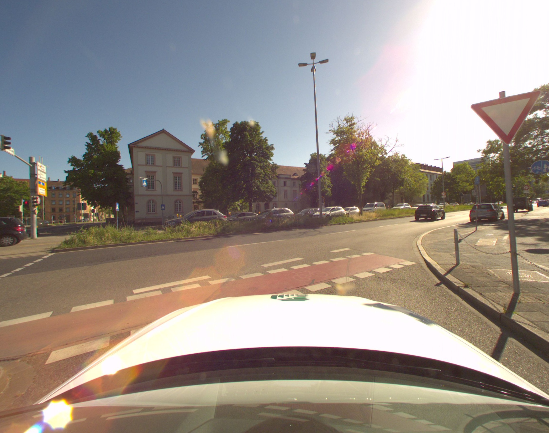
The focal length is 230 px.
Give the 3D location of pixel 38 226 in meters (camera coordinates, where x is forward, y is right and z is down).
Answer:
(13.78, -13.24, 0.56)

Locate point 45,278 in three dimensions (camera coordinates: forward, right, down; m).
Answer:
(5.80, -5.35, 1.42)

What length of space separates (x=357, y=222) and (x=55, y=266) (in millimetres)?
19816

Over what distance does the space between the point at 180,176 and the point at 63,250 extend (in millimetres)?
33330

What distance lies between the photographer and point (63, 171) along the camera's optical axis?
36.9 m

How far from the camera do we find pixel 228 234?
13716 mm

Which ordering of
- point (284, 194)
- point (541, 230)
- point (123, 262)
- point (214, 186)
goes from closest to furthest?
point (123, 262) < point (541, 230) < point (214, 186) < point (284, 194)

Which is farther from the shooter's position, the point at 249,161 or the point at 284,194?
the point at 284,194

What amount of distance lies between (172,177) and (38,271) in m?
36.6

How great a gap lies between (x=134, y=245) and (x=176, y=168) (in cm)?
3307

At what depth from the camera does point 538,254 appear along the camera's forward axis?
5998mm

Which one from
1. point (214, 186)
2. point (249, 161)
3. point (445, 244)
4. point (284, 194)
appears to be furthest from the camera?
point (284, 194)

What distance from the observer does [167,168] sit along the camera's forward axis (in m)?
39.9

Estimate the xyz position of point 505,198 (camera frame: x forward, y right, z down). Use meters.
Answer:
(66.74, 70.38, -5.25)

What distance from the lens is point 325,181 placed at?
4236 cm

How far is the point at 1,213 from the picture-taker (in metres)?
77.0

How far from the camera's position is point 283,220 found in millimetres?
17275

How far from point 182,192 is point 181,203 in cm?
192

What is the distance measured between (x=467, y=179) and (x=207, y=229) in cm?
9364

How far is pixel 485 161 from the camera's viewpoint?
2190 centimetres

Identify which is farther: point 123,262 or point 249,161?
point 249,161

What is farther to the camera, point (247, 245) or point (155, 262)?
point (247, 245)

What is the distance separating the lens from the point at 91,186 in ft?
129
